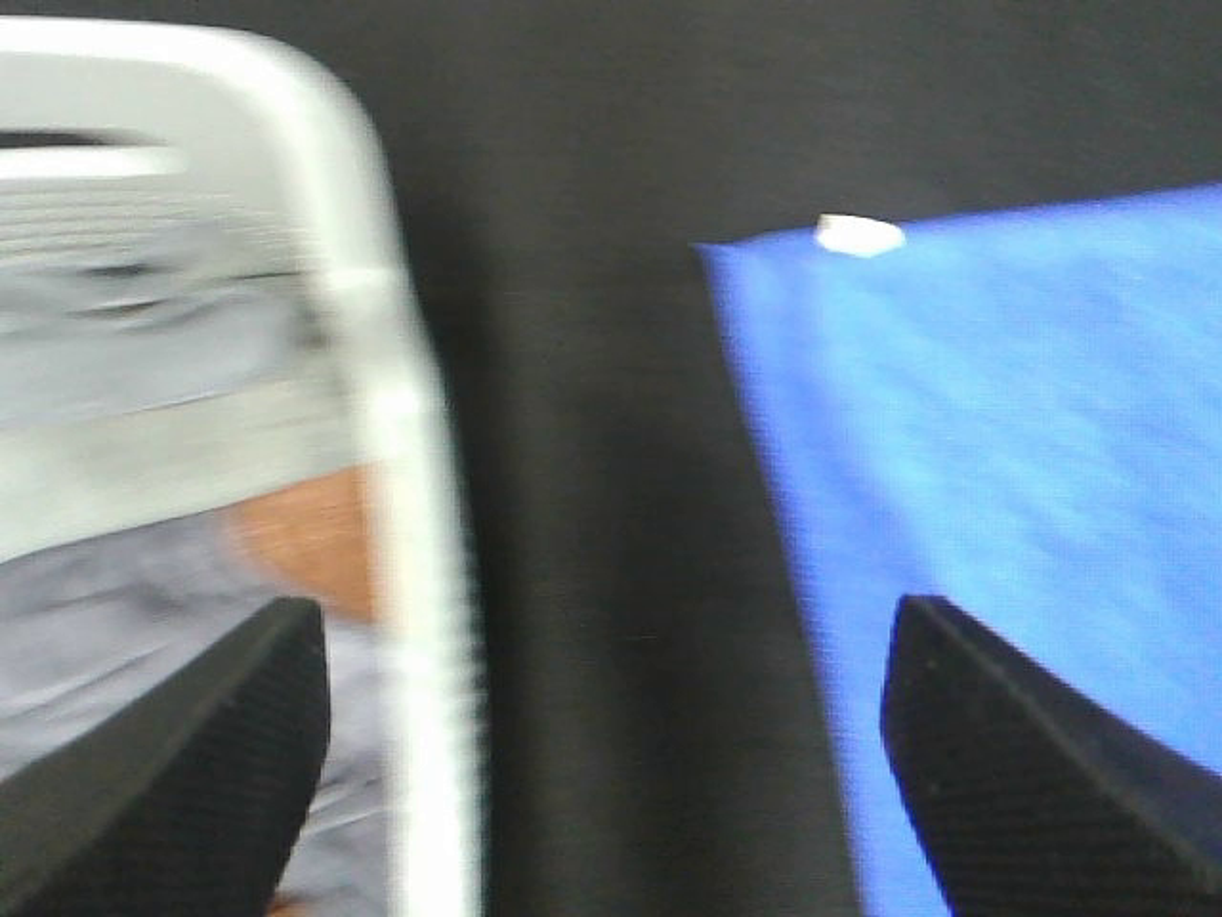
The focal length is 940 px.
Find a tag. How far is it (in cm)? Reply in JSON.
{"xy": [860, 235], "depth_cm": 44.3}
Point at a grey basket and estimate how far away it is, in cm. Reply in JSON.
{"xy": [401, 440], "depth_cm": 27.4}
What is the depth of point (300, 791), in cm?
11.0
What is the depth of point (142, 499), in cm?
35.1
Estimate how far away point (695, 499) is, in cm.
41.2
